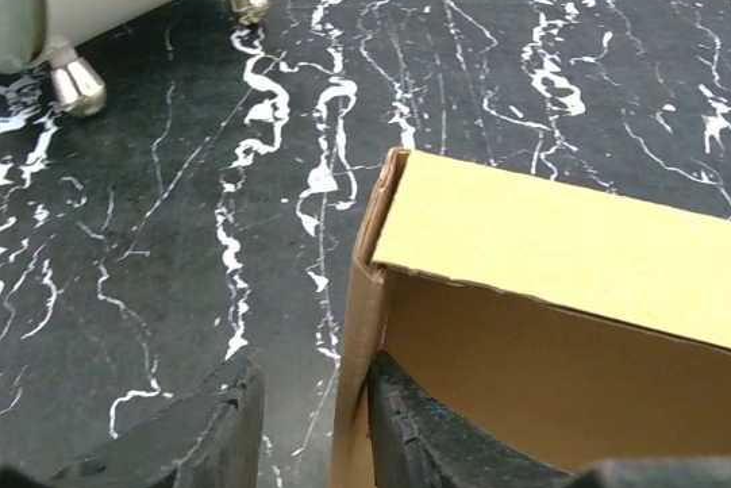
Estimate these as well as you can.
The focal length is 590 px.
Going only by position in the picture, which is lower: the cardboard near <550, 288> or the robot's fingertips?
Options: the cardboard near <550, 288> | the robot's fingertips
the robot's fingertips
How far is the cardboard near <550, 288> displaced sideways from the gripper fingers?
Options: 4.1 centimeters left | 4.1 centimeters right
4.1 centimeters right
